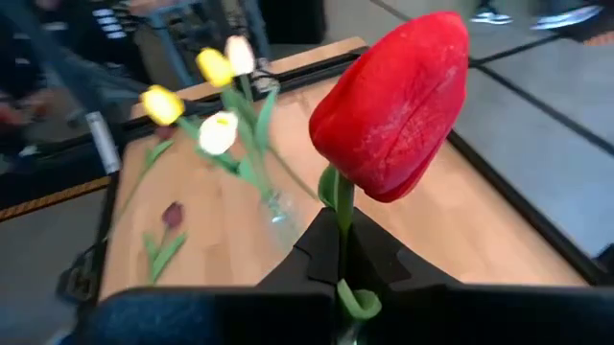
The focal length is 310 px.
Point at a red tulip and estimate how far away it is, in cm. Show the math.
Position in the image: (395, 105)
Endpoints: (343, 174), (463, 23)
Size in pixels = √((463 - 343)² + (174 - 23)²) = 193 px
Actual size ≈ 5.2 cm
Distance = focal length × actual size / size in pixels = 310 × 5.2 / 193 = 8.4 cm
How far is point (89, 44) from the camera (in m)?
2.004
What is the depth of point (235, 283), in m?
0.507
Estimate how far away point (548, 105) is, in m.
1.769
